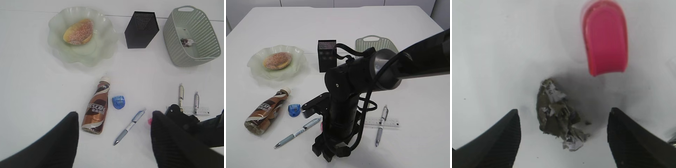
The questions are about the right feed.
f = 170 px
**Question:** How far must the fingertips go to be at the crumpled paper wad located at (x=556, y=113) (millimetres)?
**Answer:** ~13 mm

